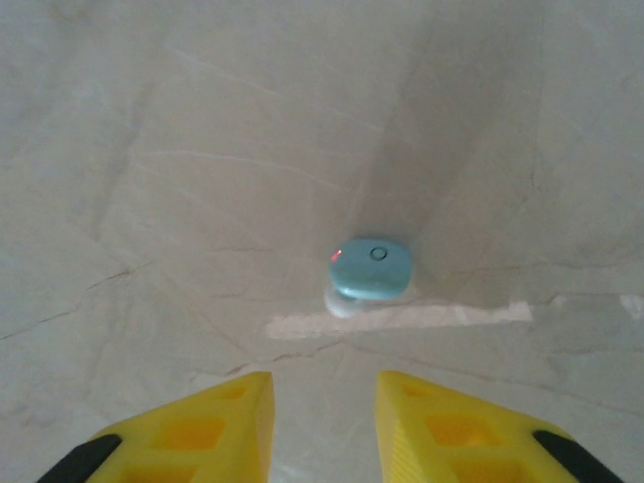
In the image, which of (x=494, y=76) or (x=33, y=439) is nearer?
(x=494, y=76)

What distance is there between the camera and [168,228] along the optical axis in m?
0.132

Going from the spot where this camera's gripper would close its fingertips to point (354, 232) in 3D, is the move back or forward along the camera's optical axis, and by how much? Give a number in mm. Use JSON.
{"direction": "forward", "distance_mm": 18}

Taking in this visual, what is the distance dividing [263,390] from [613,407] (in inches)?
3.75

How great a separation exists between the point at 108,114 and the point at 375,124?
0.275 ft

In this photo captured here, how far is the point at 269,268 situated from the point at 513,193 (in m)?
0.072

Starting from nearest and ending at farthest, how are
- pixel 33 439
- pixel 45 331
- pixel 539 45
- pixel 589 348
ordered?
pixel 539 45 < pixel 589 348 < pixel 45 331 < pixel 33 439

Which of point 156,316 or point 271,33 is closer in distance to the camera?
point 271,33

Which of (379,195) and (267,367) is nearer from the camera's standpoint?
(379,195)

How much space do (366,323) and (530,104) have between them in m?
0.072

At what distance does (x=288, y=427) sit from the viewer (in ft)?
0.488

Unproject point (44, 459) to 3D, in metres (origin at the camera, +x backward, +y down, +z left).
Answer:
(-0.224, 0.124, 0.156)

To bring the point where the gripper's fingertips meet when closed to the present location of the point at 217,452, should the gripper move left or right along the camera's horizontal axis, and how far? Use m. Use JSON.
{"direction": "left", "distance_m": 0.016}

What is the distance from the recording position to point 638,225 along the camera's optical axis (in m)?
0.088

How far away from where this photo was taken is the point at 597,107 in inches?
3.24

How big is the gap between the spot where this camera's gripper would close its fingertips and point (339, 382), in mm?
42

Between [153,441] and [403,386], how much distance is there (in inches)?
1.86

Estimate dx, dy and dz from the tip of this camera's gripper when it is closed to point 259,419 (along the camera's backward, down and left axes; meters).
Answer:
(0.018, -0.001, 0.013)

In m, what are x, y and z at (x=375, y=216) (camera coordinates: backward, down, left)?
(-0.107, -0.007, -0.016)

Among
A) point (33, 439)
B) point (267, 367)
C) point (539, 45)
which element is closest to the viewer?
point (539, 45)

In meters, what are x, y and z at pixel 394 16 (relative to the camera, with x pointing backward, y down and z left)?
(-0.088, -0.051, -0.017)

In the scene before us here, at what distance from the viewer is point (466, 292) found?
107 mm

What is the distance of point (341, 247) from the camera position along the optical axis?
109 millimetres

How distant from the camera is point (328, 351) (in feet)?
0.424

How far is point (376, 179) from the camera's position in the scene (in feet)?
0.338

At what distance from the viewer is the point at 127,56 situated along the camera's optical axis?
11.3 cm

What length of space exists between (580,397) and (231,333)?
10.8 cm
